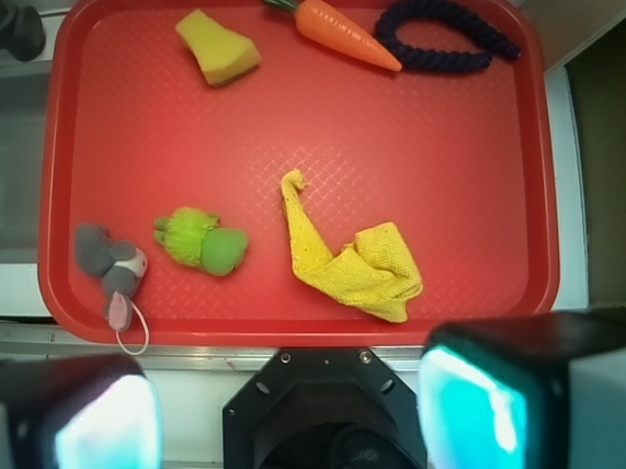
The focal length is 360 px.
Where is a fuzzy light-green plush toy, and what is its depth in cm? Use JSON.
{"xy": [203, 241], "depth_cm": 26.8}
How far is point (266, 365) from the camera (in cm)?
27.6
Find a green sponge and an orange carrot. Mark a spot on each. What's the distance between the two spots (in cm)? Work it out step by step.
Green sponge: at (216, 47), depth ~ 28.4 cm
Orange carrot: at (344, 34), depth ~ 28.7 cm
Difference in the image plane ~ 10.4 cm
Depth difference = 28.7 - 28.4 = 0.3 cm
Distance = sqrt(difference in the image plane**2 + depth difference**2) = sqrt(10.4**2 + 0.3**2) = 10.4 cm
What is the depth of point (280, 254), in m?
0.291
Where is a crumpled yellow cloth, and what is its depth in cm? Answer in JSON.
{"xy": [356, 264], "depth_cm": 25.1}
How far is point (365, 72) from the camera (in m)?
0.301
